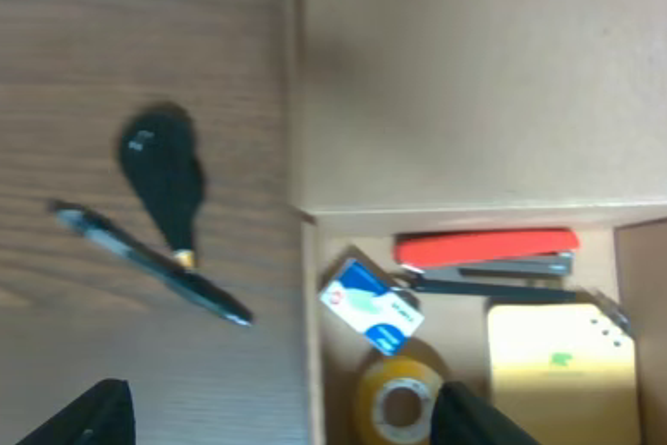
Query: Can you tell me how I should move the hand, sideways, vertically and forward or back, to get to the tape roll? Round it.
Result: 7 centimeters right, 18 centimeters down and 15 centimeters forward in the gripper frame.
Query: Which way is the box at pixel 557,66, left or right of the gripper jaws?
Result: The box at pixel 557,66? right.
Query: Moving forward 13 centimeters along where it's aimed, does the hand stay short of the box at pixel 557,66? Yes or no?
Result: yes
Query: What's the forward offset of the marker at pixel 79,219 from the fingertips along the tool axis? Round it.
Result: About 23 centimeters, forward only.
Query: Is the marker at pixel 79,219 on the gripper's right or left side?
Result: My answer: left.
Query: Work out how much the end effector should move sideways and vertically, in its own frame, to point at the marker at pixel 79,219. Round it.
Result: To center the marker at pixel 79,219 on the tool axis, the gripper moves 12 centimeters left and 8 centimeters down.
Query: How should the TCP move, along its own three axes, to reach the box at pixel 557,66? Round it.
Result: In the gripper's own frame, the offset from the fingertips to the box at pixel 557,66 is 12 centimeters right, 2 centimeters up and 17 centimeters forward.
